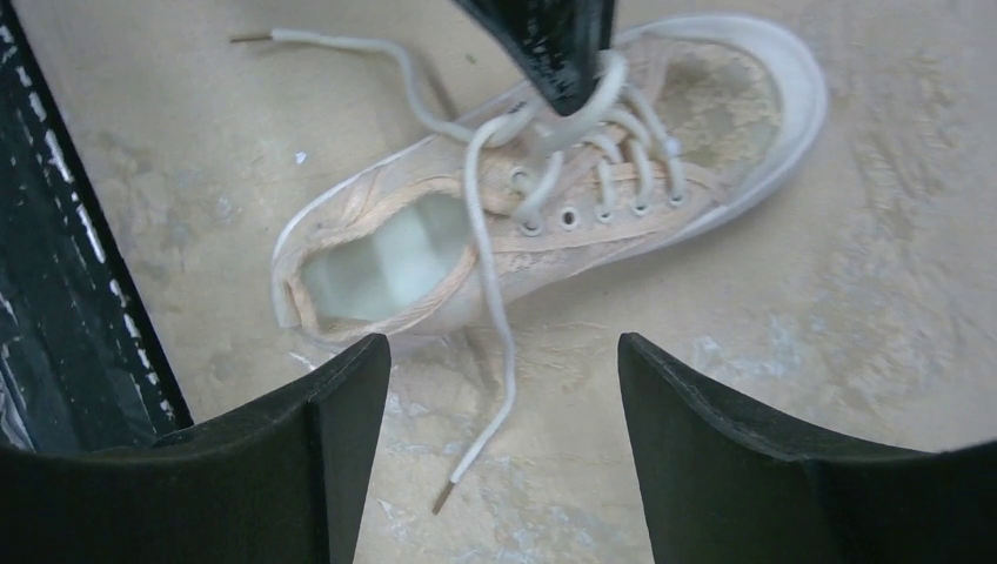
Is the shoe beyond where the jaws end up after a 10 centimetres advance along their pointing direction?
(A) No
(B) Yes
A
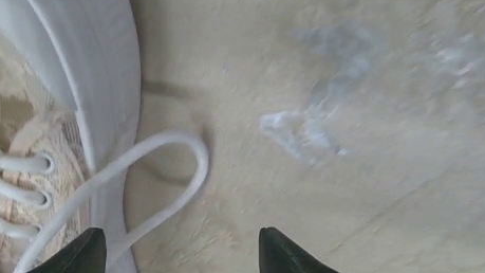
Is the shoe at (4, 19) beyond where the jaws end up after a 2.5 centimetres advance along their pointing direction?
(A) Yes
(B) No
A
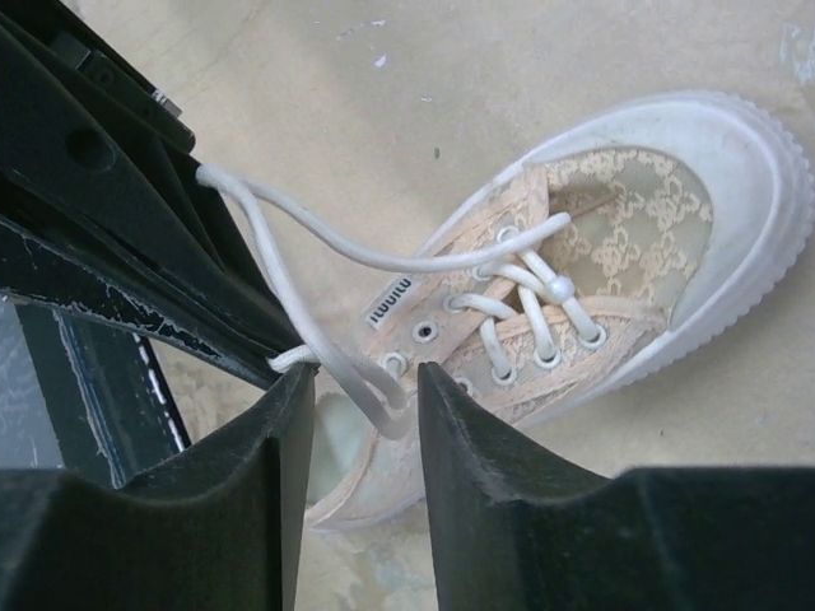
Is the shoe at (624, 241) beyond where the jaws end up after a 9.9 centimetres advance along their pointing direction?
(A) Yes
(B) No
B
